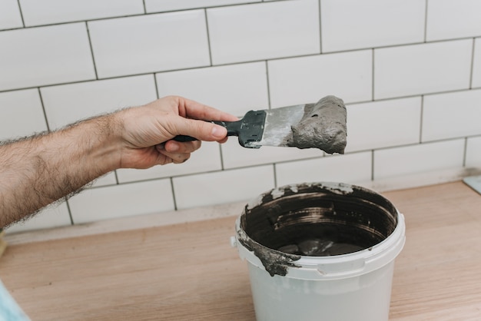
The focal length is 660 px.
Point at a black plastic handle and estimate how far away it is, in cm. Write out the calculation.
Location: (240, 128)
Edges: (174, 139), (263, 124)
Size in the image = sqrt((263 - 174)^2 + (139 - 124)^2) = 90 px
Real size ≈ 10.6 cm
Distance from the camera = focal length * real size / size in the image = 660 * 10.6 / 90 = 77.7 cm
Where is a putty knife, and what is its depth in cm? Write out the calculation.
Location: (292, 127)
Edges: (174, 139), (344, 124)
Size in the image = sqrt((344 - 174)^2 + (139 - 124)^2) = 171 px
Real size ≈ 19.3 cm
Distance from the camera = focal length * real size / size in the image = 660 * 19.3 / 171 = 74.5 cm
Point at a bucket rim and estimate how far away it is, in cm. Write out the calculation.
Location: (328, 262)
Edges: (237, 248), (403, 245)
Size in the image = sqrt((403 - 237)^2 + (248 - 245)^2) = 166 px
Real size ≈ 17.1 cm
Distance from the camera = focal length * real size / size in the image = 660 * 17.1 / 166 = 68.0 cm
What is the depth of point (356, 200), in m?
0.809
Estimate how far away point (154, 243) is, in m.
0.966
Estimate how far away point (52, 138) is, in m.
0.815
